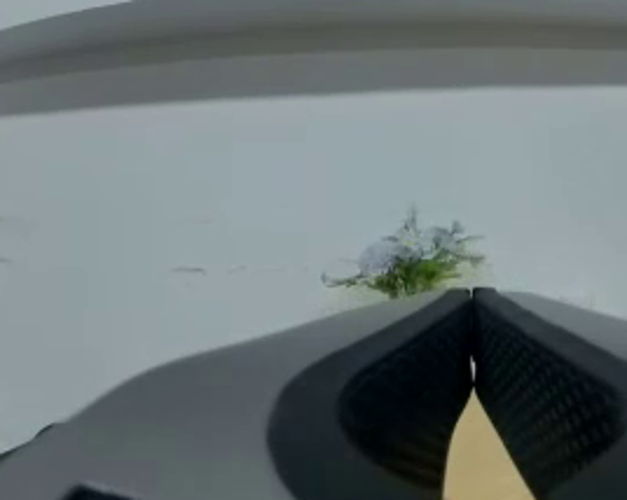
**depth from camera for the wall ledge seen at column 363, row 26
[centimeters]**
65 cm.

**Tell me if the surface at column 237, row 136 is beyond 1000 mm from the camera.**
Nope.

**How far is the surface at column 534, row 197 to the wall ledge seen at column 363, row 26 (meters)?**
0.52 m.

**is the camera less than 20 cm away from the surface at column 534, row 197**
Nope.

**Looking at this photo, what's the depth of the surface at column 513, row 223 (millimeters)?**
626 mm.

